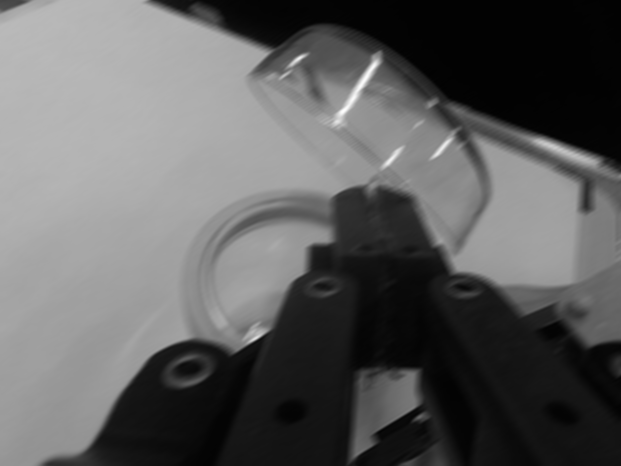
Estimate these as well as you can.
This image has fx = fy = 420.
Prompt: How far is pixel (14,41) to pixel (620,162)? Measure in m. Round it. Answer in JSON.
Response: {"value_m": 1.38}

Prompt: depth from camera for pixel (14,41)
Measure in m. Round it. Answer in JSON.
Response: {"value_m": 0.37}

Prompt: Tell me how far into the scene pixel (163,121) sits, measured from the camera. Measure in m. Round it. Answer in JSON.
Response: {"value_m": 0.33}

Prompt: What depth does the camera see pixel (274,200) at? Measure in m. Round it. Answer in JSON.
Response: {"value_m": 0.17}

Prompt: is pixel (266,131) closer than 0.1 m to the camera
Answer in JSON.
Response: {"value": false}

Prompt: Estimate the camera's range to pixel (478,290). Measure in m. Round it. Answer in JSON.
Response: {"value_m": 0.08}

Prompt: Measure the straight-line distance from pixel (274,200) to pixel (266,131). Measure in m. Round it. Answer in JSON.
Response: {"value_m": 0.18}

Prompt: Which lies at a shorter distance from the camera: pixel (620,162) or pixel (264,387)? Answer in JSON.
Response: {"value": "pixel (264,387)"}

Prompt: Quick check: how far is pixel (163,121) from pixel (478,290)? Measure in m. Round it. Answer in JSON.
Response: {"value_m": 0.30}

